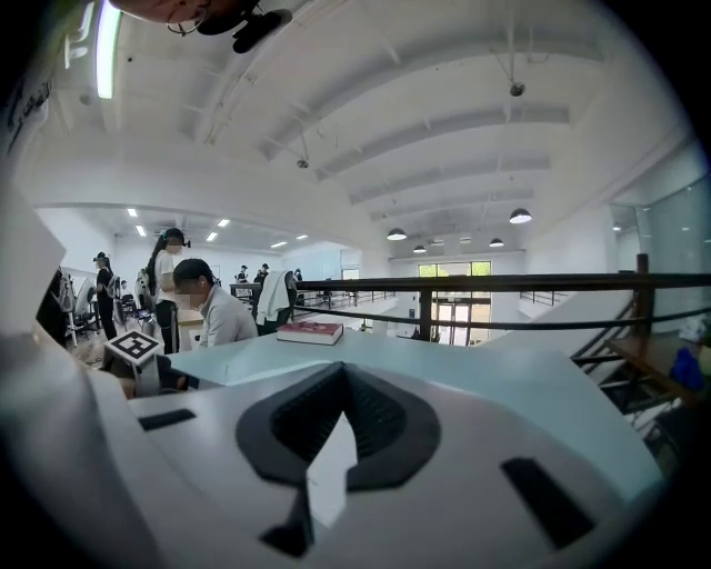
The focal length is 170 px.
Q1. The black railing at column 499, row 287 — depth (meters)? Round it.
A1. Looks like 0.61 meters.

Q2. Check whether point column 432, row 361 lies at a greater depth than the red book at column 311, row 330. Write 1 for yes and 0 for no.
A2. 0

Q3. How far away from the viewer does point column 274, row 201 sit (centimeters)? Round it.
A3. Looks like 322 centimeters.

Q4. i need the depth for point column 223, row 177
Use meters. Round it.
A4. I'd say 2.31 meters.

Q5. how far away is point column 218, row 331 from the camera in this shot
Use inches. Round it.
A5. Point column 218, row 331 sits about 27 inches away.

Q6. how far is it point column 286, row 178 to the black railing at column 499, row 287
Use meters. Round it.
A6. Somewhere around 4.18 meters.

